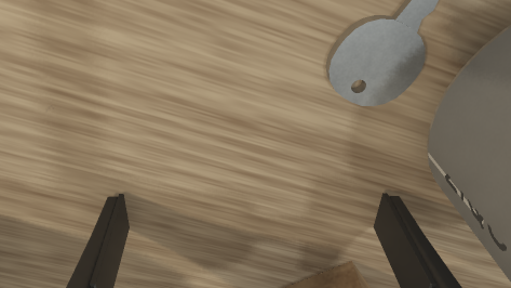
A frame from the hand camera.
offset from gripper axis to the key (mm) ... right 33 and up 60
